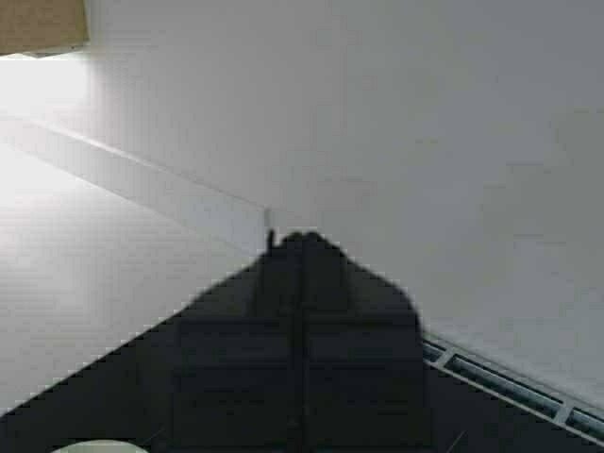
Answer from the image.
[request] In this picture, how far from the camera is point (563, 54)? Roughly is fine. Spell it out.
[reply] Sixty-eight centimetres
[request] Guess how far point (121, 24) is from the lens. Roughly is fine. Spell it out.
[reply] One hundred fourteen centimetres
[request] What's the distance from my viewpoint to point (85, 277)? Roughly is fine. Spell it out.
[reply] One hundred one centimetres
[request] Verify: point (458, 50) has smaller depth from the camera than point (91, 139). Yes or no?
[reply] Yes
